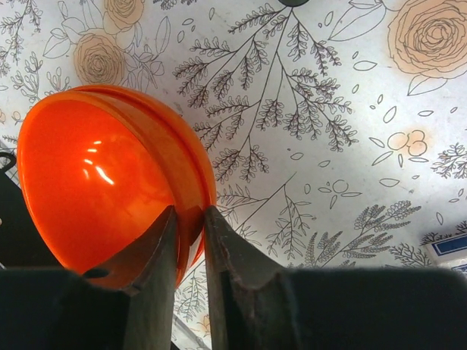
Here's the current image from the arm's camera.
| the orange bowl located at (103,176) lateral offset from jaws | 54 millimetres left |
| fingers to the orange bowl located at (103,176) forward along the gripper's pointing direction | 46 millimetres |
